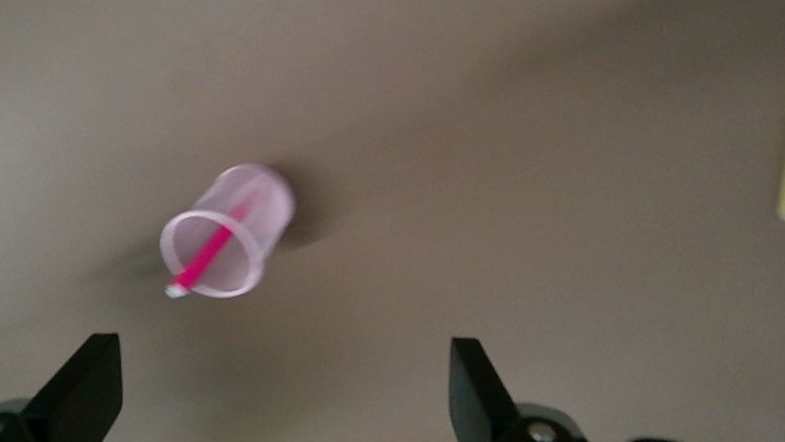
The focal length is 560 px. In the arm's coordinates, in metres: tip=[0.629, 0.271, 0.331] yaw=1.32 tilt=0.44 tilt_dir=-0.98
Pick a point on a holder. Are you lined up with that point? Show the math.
Holder: pixel (268, 203)
Going straight down, the gripper lands at: (431, 51)
Error right in the picture ≈ -0.130 m
Error up in the picture ≈ -0.137 m
Picture right, in the arm's axes = (cos(yaw), sin(yaw)) = (cos(1.32), sin(1.32)) = (0.248, 0.969)
Picture up, in the arm's axes = (-sin(yaw), cos(yaw)) = (-0.969, 0.248)
Move = error right * picture right + error up * picture up = -0.130 * (0.248, 0.969) + (-0.137) * (-0.969, 0.248) = (0.101, -0.160) m
Target = tip + move = (0.629, 0.271) + (0.101, -0.160) = (0.730, 0.111) m
Distance to move = sqrt(0.101^2 + (-0.160)^2) = 0.189 m
Lined up (within 0.02 m)? 0.189 >= 0.02, so no
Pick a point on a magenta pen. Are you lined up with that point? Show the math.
Magenta pen: pixel (205, 262)
Going straight down, the gripper lands at: (431, 51)
Error right in the picture ≈ -0.174 m
Error up in the picture ≈ -0.178 m
Picture right, in the arm's axes = (cos(yaw), sin(yaw)) = (cos(1.32), sin(1.32)) = (0.248, 0.969)
Picture up, in the arm's axes = (-sin(yaw), cos(yaw)) = (-0.969, 0.248)
Move = error right * picture right + error up * picture up = -0.174 * (0.248, 0.969) + (-0.178) * (-0.969, 0.248) = (0.129, -0.213) m
Target = tip + move = (0.629, 0.271) + (0.129, -0.213) = (0.758, 0.058) m
Distance to move = sqrt(0.129^2 + (-0.213)^2) = 0.249 m
Lined up (within 0.02 m)? 0.249 >= 0.02, so no
